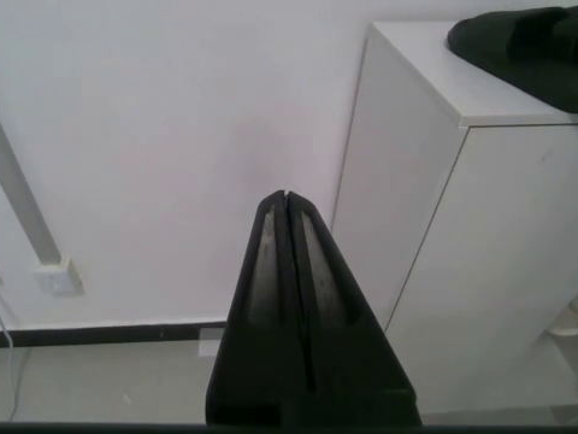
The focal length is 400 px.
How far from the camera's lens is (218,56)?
59.3cm

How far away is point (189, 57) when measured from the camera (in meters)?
0.586

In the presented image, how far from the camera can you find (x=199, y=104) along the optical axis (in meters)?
0.634

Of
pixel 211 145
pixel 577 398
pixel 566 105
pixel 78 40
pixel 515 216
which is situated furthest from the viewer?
pixel 577 398

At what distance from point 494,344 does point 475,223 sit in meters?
0.320

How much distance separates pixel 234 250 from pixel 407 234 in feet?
1.484

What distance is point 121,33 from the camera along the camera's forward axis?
1.801 ft

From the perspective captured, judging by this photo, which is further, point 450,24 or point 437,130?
point 450,24

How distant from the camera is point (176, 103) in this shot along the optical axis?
626 mm

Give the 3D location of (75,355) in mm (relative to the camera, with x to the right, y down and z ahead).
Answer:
(-562, 362, 968)

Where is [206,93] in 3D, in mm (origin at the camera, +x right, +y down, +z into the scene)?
(-135, -200, 624)

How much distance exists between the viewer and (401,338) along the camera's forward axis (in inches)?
23.47

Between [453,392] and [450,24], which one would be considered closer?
[450,24]

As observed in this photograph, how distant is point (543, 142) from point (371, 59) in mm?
276

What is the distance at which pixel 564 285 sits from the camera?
0.565 m

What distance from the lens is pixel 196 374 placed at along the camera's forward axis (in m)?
0.977

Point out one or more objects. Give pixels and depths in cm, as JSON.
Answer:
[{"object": "cabinet", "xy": [472, 241], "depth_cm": 46.5}, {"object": "black slippers", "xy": [556, 44], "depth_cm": 44.2}]

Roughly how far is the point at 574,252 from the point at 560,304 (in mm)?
123
